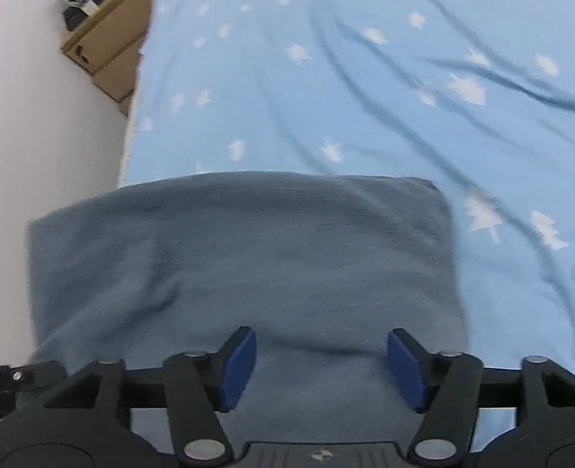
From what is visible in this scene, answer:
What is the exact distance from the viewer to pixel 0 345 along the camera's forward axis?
64.7 centimetres

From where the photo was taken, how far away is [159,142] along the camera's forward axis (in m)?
0.506

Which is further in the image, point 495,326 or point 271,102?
point 271,102

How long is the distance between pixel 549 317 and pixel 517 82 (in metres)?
0.208

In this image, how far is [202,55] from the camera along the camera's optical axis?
564mm

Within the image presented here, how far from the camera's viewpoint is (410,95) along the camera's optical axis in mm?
341

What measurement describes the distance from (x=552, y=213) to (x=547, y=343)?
96 mm

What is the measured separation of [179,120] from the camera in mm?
507

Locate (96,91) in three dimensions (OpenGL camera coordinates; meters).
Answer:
(-0.685, 0.498, -1.212)

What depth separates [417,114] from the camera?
33.0cm

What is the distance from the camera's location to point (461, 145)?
0.297 metres

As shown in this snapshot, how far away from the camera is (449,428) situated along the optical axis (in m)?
0.059

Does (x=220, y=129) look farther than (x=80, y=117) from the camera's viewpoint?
No

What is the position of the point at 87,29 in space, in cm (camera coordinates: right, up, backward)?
(-65.3, 64.2, -101.2)

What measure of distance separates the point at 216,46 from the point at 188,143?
0.654 feet

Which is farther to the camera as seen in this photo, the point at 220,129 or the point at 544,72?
the point at 220,129

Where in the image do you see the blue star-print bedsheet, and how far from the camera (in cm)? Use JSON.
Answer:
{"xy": [510, 69], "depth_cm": 29.9}

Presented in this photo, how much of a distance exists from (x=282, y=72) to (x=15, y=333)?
0.766 metres
